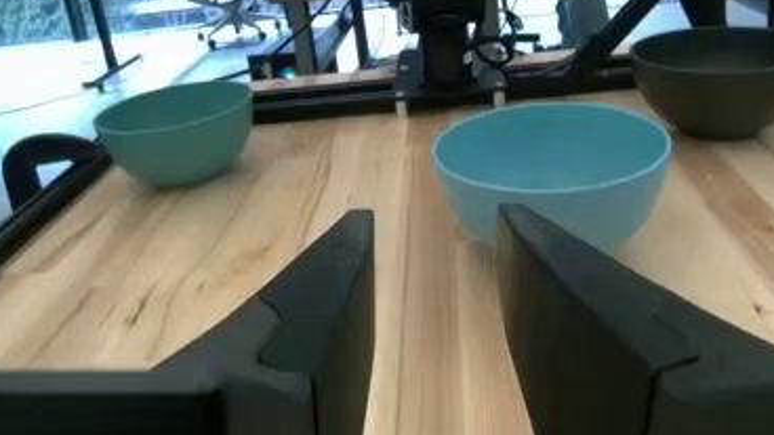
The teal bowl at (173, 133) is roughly 13.2 centimetres across.
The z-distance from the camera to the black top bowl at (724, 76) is 53.9 centimetres.
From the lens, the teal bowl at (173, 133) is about 59.8 centimetres away.
